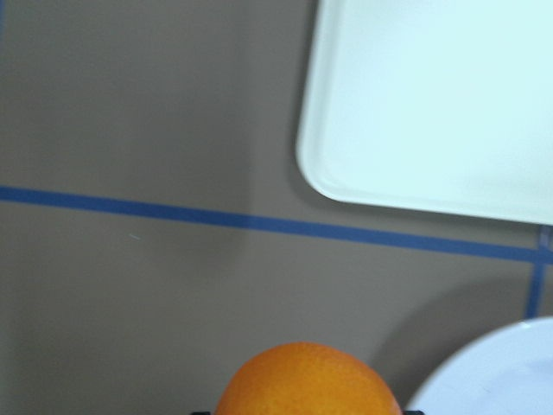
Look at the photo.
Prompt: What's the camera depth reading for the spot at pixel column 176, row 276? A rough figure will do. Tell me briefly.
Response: Approximately 280 mm.

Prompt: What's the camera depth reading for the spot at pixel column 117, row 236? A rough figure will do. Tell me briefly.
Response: Approximately 277 mm.

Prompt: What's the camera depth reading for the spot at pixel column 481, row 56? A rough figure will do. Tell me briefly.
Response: Approximately 284 mm.

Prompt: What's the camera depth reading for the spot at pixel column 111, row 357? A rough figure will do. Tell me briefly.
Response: Approximately 280 mm.

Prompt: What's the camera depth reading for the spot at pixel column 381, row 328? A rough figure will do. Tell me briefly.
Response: Approximately 289 mm.

